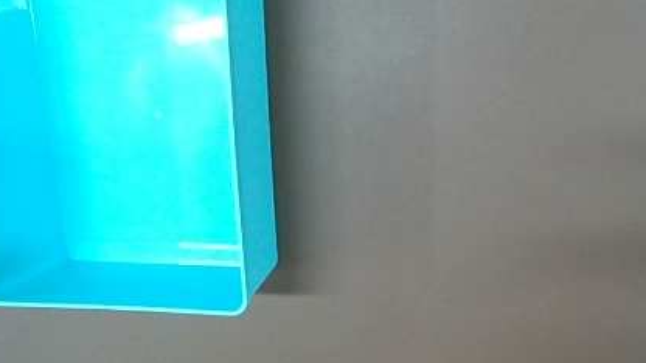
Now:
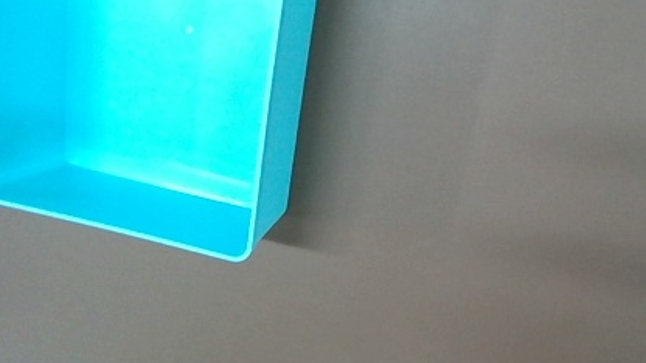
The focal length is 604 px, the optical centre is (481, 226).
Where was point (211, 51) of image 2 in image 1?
[181, 130]
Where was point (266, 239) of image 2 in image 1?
[261, 292]
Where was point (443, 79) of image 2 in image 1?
[395, 111]
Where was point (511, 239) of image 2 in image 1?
[491, 246]
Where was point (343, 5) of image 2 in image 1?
[291, 63]
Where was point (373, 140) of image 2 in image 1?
[343, 180]
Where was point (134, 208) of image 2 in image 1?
[135, 287]
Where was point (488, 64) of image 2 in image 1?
[433, 88]
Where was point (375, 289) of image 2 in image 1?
[374, 320]
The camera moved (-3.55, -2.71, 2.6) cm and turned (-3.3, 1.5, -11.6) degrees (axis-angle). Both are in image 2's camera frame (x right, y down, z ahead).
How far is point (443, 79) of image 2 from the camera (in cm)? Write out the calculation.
Same point in image 1: (395, 111)
Lens distortion: small
With the camera's turn undone = (395, 111) rotated by (3.3, -1.5, 11.6) degrees = (407, 57)
Parallax in x = 407 − 443 = -36 px
Pixels from centre = 407 − 481 = -74 px
Depth = (focal length × move right − pixels from centre × move ahead) ÷ parallax = (604 × (-3.55) − (-74) × 2.6) ÷ (-36) = (-2144.2 − (-192.4)) ÷ (-36) = -1951.8 ÷ (-36) = 54.2 cm
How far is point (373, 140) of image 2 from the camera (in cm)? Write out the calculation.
Same point in image 1: (343, 180)
Lens distortion: small
With the camera's turn undone = (343, 180) rotated by (3.3, -1.5, 11.6) degrees = (341, 116)
Parallax in x = 341 − 373 = -32 px
Pixels from centre = 341 − 481 = -140 px
Depth = (focal length × move right − pixels from centre × move ahead) ÷ parallax = (604 × (-3.55) − (-140) × 2.6) ÷ (-32) = (-2144.2 − (-364)) ÷ (-32) = -1780.2 ÷ (-32) = 55.6 cm
